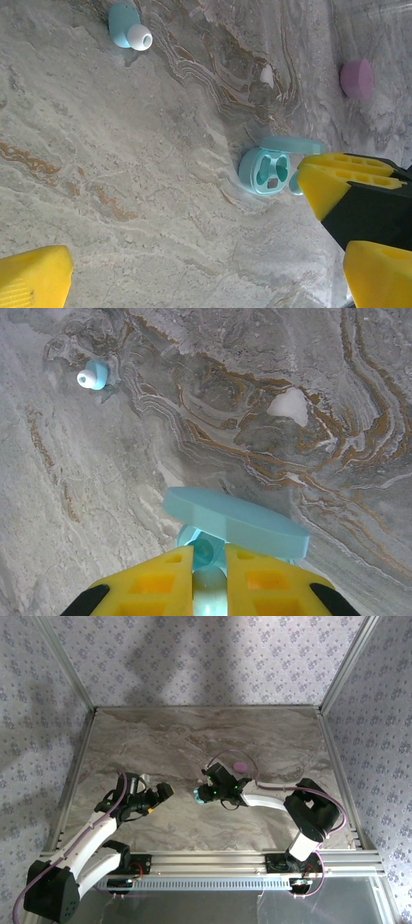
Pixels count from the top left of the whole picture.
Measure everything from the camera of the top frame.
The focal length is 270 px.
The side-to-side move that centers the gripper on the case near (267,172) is 51 mm to the right.
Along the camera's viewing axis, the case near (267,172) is 225 mm out.
